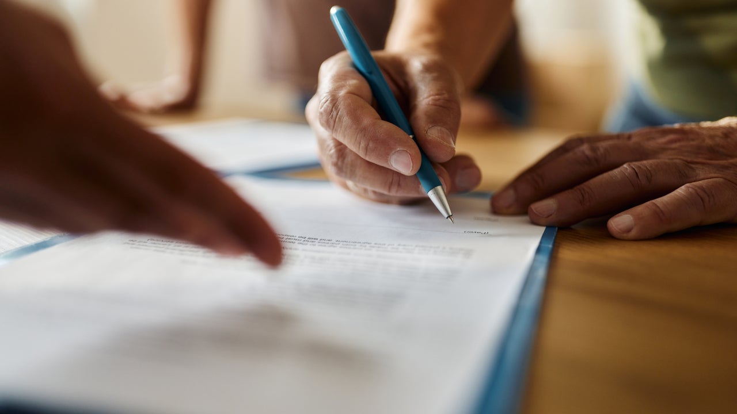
the blue ballpoint pen at column 386, row 102 distance from viewpoint (cm)	37.7
the point at column 181, row 204 distance from viewpoint (cm)	25.7
the point at column 113, row 340 distance from viewpoint (cm)	24.5
